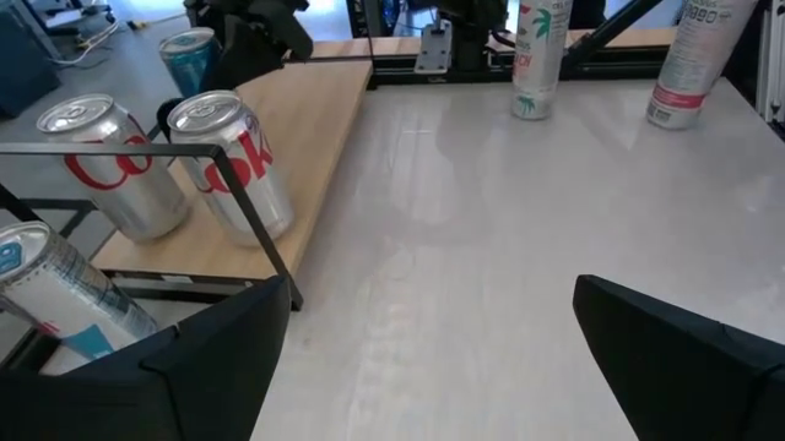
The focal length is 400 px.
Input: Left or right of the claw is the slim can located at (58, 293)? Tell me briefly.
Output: Left.
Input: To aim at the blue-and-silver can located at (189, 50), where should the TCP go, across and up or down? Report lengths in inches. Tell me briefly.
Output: Approximately 8.3 inches to the left and 3.3 inches up.
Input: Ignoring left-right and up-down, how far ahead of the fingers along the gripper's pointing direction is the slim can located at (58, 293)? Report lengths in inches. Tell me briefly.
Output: About 5.3 inches along the axis.
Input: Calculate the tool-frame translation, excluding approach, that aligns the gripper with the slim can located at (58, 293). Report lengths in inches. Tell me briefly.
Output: Move 9.3 inches to the left and 3.1 inches down.
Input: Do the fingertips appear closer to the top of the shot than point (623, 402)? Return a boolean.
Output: True.
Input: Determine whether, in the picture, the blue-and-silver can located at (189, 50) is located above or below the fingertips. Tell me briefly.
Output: In the picture, the blue-and-silver can located at (189, 50) is above the fingertips.
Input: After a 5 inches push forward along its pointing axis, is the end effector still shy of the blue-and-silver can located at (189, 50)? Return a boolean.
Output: true
